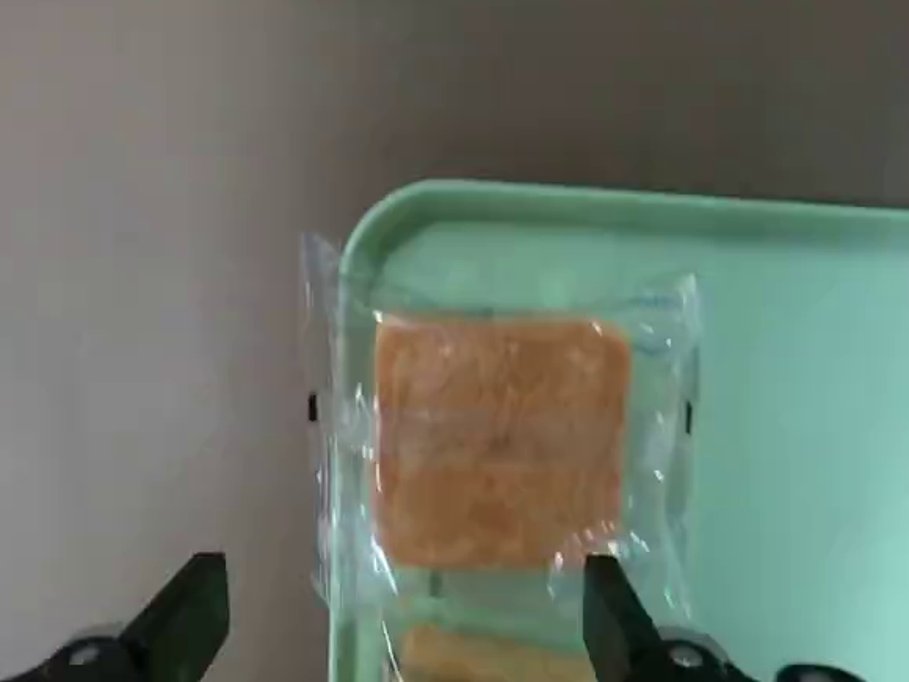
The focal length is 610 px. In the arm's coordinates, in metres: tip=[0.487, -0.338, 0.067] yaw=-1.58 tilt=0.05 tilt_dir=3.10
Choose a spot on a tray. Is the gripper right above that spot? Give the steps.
Tray: pixel (817, 463)
Where the gripper would land: (413, 535)
Gap right in the picture ≈ 0.143 m
Gap up in the picture ≈ 0.002 m
Picture right, in the arm's axes = (cos(yaw), sin(yaw)) = (cos(-1.58), sin(-1.58)) = (-0.009, -1.000)
Picture up, in the arm's axes = (-sin(yaw), cos(yaw)) = (1.000, -0.009)
Move = gap right × picture right + gap up × picture up = 0.143 × (-0.009, -1.000) + 0.002 × (1.000, -0.009) = (0.001, -0.143) m
New position = tip + move = (0.487, -0.338) + (0.001, -0.143) = (0.488, -0.481) m
Length of the move = √(0.001² + (-0.143)²) = 0.143 m
Lined up (within 0.02 m)? 0.143 ≥ 0.02, so no
